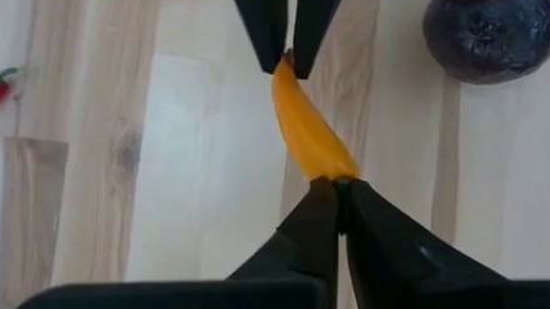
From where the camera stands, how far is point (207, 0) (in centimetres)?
24.1

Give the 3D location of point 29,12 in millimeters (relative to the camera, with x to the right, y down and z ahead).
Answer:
(-149, -86, 248)

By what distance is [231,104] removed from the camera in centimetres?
24.2

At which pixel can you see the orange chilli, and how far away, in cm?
(312,136), 11.5 cm

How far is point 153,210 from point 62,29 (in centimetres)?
12.3

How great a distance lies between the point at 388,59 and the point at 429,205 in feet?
0.30

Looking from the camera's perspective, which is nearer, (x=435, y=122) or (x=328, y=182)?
(x=328, y=182)

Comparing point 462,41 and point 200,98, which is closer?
point 462,41

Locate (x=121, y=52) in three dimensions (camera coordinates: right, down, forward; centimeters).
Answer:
(-9.2, -6.2, 24.5)

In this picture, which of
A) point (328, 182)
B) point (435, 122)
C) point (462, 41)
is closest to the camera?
point (328, 182)

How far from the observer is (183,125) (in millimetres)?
244

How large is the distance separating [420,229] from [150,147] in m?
0.20

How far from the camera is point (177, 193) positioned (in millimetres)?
244

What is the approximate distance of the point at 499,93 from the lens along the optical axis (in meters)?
0.23

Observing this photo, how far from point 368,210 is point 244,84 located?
6.67 inches

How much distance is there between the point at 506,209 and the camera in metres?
0.23

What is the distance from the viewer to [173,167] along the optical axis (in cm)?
24.4

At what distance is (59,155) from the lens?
24.8 centimetres
